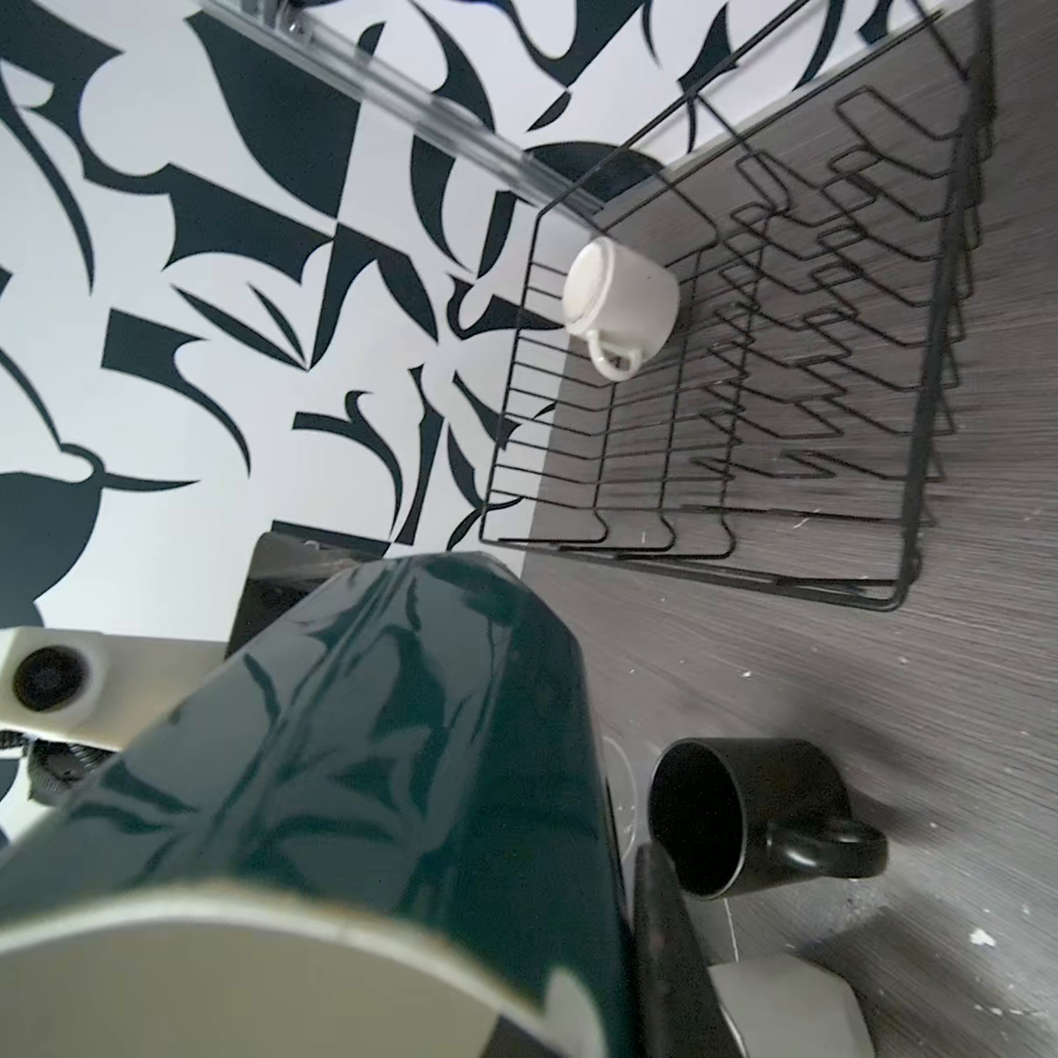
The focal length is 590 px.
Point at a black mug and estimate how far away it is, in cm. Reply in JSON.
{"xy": [749, 809], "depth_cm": 31.3}
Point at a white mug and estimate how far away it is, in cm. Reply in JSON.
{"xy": [621, 299], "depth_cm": 51.6}
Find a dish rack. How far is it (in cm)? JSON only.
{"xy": [744, 468], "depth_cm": 45.9}
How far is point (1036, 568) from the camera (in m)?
0.305
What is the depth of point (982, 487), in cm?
33.4
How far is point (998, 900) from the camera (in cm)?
29.4
